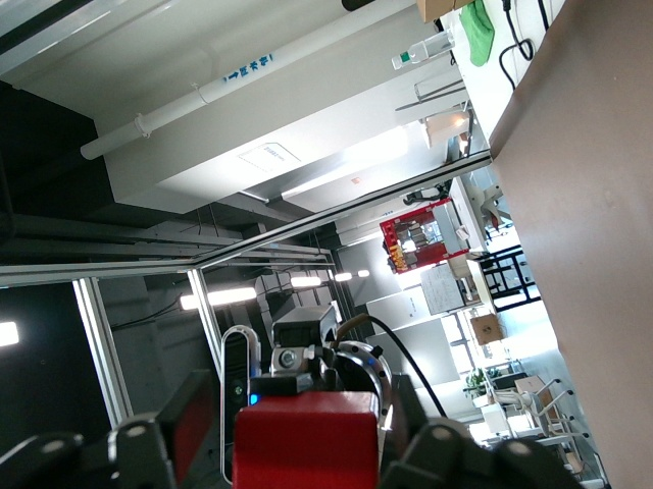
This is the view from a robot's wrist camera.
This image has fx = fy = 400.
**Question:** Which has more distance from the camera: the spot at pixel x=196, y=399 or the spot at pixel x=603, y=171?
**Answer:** spot at pixel x=603, y=171

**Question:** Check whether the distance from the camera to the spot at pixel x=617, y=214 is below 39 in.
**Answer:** yes

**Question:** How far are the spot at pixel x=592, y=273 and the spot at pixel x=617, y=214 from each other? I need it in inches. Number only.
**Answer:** 8.8

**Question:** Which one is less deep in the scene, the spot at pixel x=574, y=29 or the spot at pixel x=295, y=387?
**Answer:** spot at pixel x=295, y=387

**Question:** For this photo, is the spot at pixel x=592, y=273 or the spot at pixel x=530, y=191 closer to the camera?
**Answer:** spot at pixel x=592, y=273

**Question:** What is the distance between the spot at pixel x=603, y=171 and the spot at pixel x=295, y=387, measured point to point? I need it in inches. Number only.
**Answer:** 24.2

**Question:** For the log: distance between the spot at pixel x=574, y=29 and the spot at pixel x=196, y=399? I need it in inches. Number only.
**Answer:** 26.5

